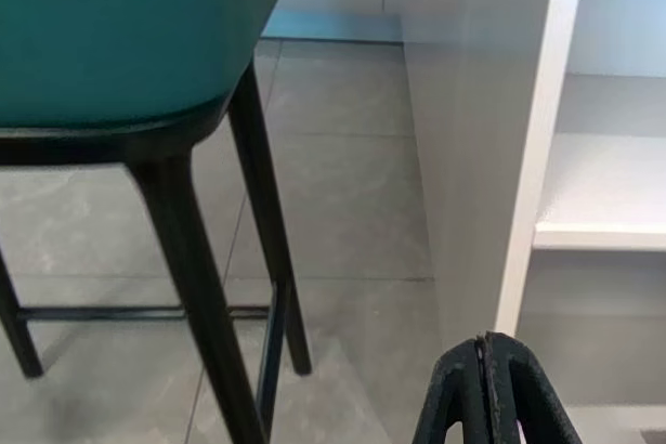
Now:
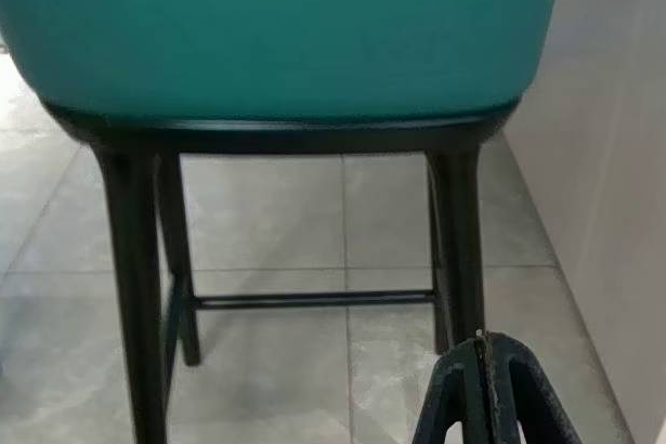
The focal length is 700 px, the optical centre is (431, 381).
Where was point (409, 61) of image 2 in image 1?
[15, 58]
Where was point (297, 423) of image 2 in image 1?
out of view
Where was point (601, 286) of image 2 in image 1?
[450, 308]
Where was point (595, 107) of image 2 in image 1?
[450, 115]
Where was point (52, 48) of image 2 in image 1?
out of view
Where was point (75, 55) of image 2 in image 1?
out of view
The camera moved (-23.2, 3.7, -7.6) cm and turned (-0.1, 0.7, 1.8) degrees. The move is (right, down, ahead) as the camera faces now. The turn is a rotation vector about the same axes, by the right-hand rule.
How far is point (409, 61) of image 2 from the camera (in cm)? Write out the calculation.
In image 1: (15, 58)
Lens distortion: too large to triangulate
Depth by eye ≈ 46.3 cm
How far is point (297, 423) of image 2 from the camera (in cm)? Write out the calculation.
In image 1: out of view, so can't triangulate
Depth by eye ≈ 102.6 cm
